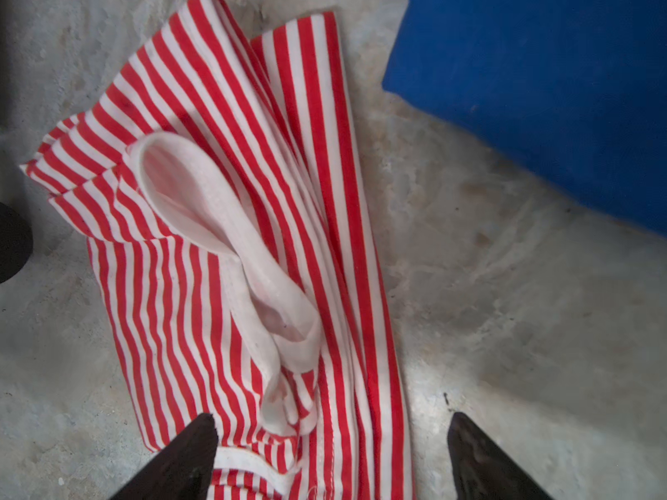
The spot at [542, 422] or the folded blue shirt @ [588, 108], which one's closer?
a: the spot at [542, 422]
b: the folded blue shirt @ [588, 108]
b
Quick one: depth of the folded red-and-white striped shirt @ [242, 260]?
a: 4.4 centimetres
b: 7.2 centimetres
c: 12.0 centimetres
c
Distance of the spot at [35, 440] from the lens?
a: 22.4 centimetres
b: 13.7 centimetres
a
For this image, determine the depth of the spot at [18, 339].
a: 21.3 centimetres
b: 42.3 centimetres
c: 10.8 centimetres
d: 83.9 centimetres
a
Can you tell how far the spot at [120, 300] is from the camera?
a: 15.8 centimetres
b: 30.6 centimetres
a
